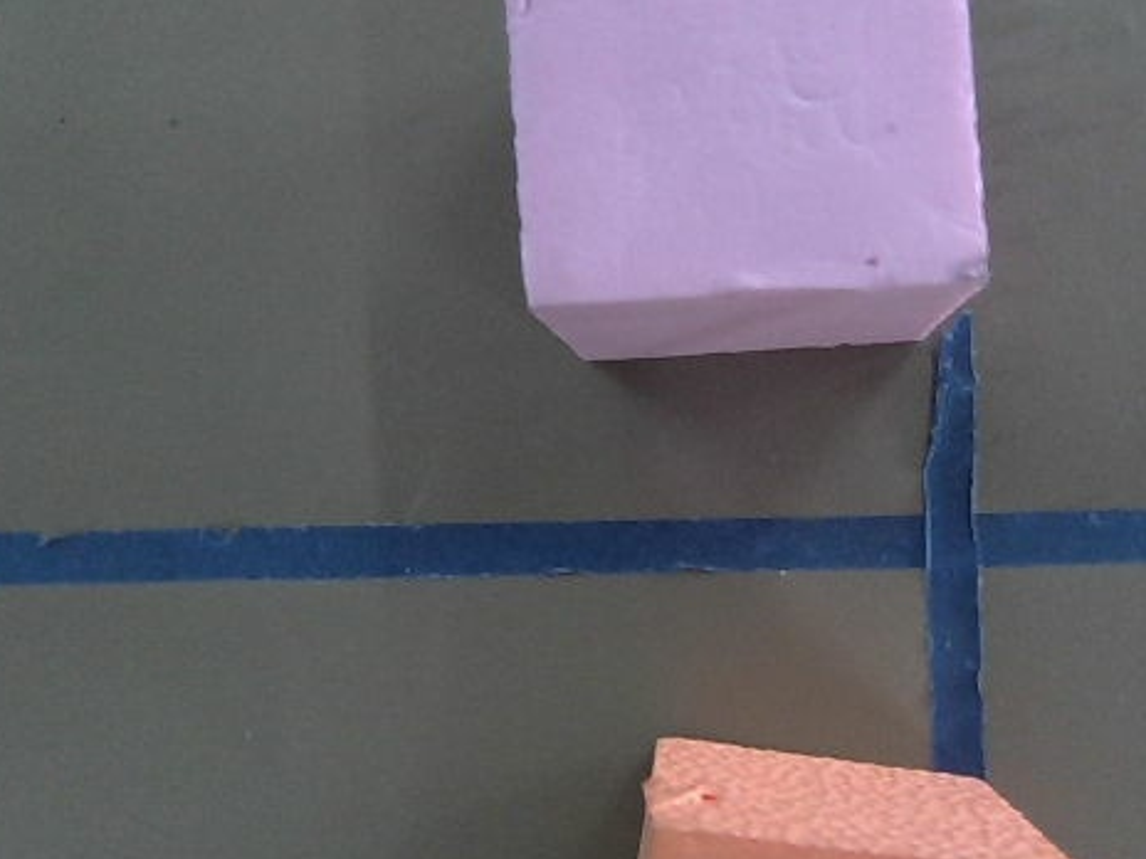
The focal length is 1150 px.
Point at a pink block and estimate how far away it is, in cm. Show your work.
Location: (742, 30)
Edge pixels: (516, 119), (972, 89)
Size in pixels = √((972 - 516)² + (119 - 89)²) = 457 px
Actual size ≈ 6.2 cm
Depth = focal length × actual size / size in pixels = 1150 × 6.2 / 457 = 15.6 cm
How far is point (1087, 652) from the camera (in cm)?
20.9
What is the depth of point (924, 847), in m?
0.14
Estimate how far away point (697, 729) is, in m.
0.21
